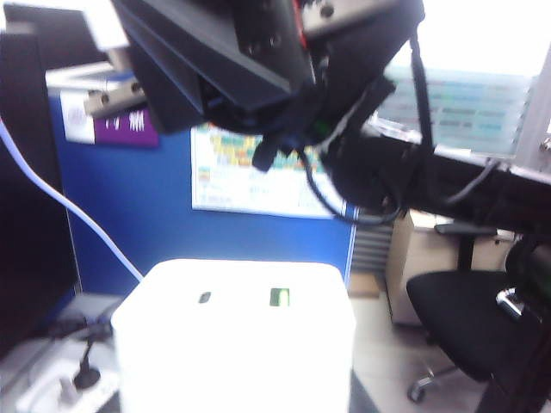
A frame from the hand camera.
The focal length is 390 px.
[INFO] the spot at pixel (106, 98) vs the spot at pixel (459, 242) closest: the spot at pixel (106, 98)
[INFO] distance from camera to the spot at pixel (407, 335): 1.93 m
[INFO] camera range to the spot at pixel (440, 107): 1.88 m
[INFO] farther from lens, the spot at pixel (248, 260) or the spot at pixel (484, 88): the spot at pixel (484, 88)
